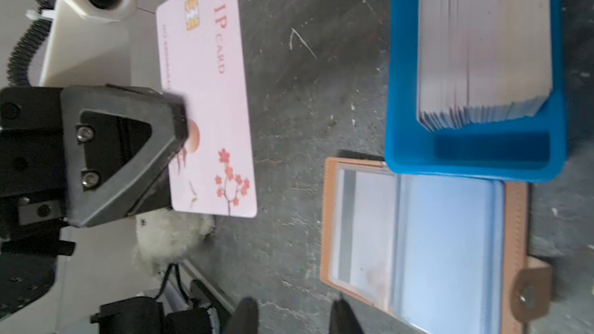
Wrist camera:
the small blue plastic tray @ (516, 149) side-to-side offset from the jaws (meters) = 0.128 to the right
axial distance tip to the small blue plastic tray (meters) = 0.109
